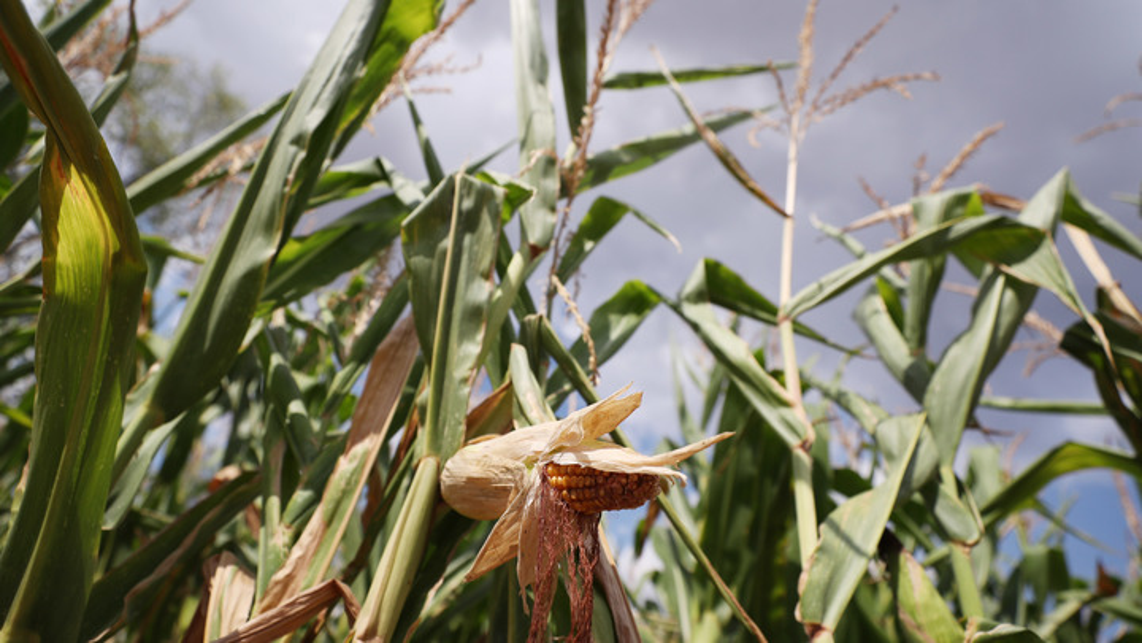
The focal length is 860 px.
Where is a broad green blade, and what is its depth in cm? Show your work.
Pixel: (993, 313)
Edge pixels: (942, 459), (1060, 173)
Apparent size = √((1060 - 942)² + (459 - 173)²) = 309 px
Real size ≈ 38.0 cm
Distance from the camera = focal length × real size / apparent size = 860 × 38.0 / 309 = 105.8 cm
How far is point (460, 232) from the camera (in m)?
0.800
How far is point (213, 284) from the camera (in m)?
0.724
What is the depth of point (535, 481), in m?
0.608
